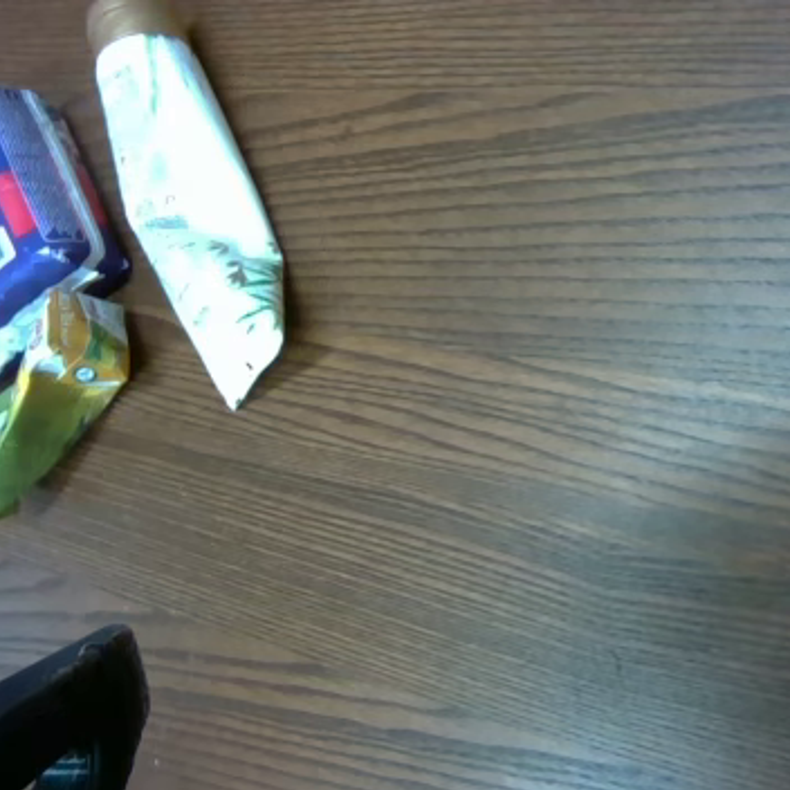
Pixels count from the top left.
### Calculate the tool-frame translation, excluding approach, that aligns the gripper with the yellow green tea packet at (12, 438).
Left by 0.246m / down by 0.099m

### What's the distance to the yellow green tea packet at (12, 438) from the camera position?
0.368m

